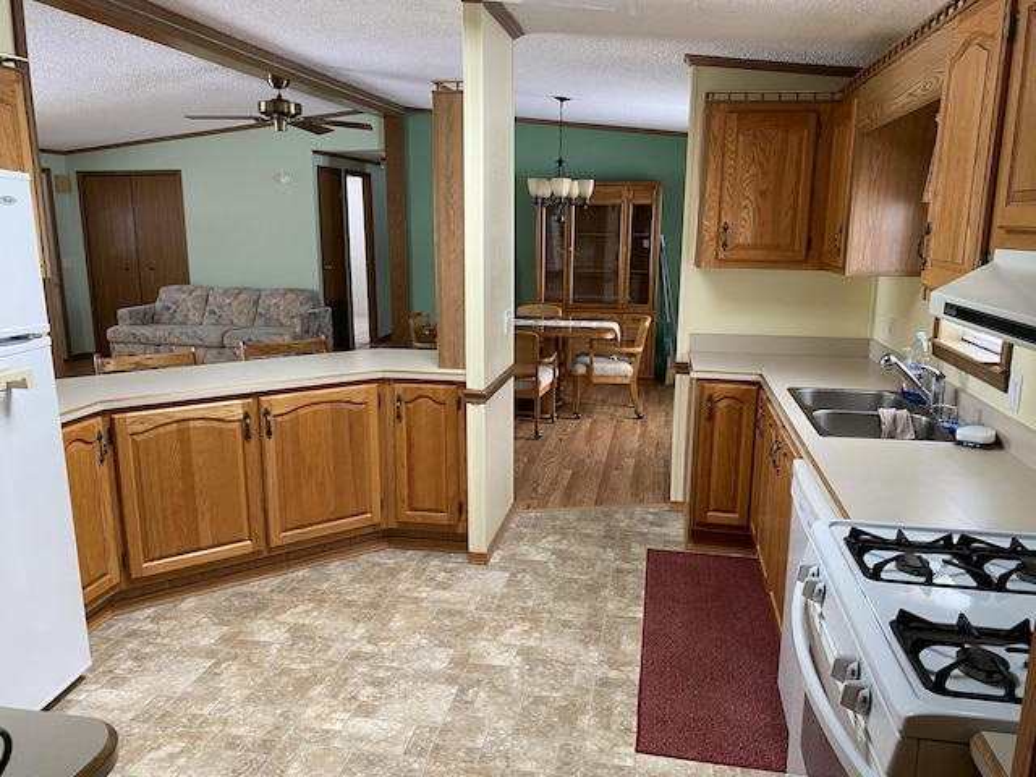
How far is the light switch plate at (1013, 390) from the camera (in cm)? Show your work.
Opposite edges: (1016, 374), (1013, 411)
Real size ~ 11.0 cm
Apparent size = sqrt((1016 - 1013)**2 + (411 - 374)**2) = 37 px
Focal length ~ 780 px
Depth = focal length * real size / apparent size = 780 * 11.0 / 37 = 231.9 cm
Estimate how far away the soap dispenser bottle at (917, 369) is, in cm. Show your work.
Opposite edges: (920, 330), (920, 396)
Real size ~ 25.2 cm
Apparent size = 396 - 330 = 66 px
Depth = focal length * real size / apparent size = 780 * 25.2 / 66 = 297.8 cm
